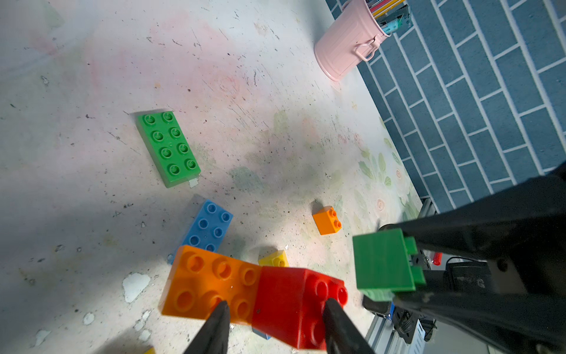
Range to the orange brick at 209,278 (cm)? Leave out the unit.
10.4
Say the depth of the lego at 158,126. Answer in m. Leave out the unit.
0.187
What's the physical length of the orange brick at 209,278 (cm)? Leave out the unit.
4.8
